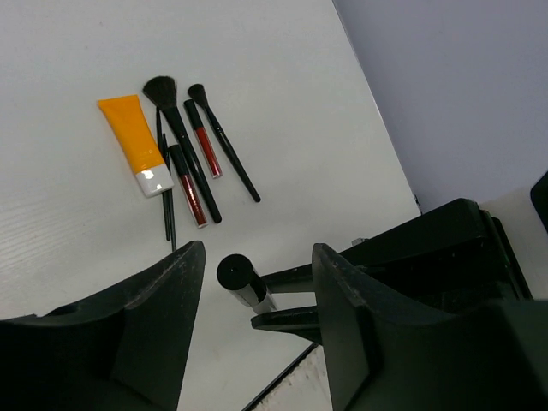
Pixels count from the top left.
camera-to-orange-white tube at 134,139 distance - 0.362 metres
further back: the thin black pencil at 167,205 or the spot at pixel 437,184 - the spot at pixel 437,184
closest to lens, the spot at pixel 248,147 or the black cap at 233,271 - the black cap at 233,271
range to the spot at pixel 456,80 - 0.620 metres
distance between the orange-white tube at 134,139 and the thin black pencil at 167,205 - 0.080 metres
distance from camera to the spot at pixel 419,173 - 0.733 metres
